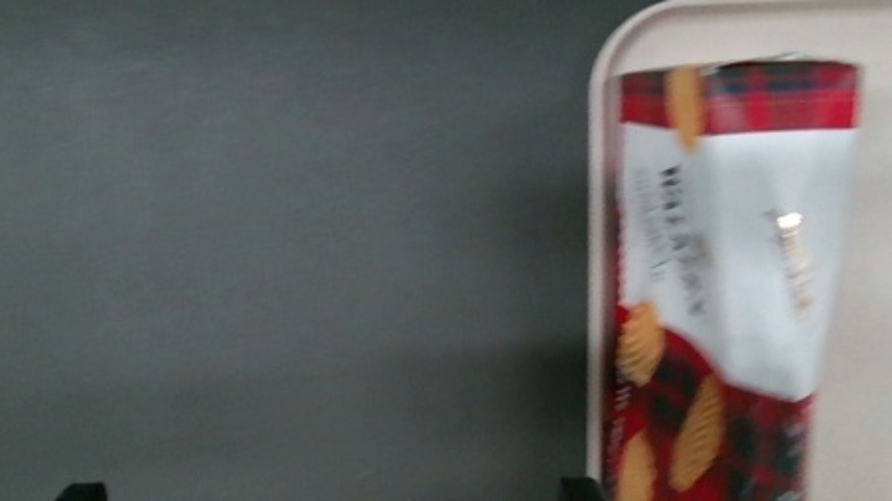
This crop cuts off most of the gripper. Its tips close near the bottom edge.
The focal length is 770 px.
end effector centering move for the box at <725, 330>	right by 10.7 centimetres and up by 2.0 centimetres
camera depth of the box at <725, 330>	21.2 centimetres
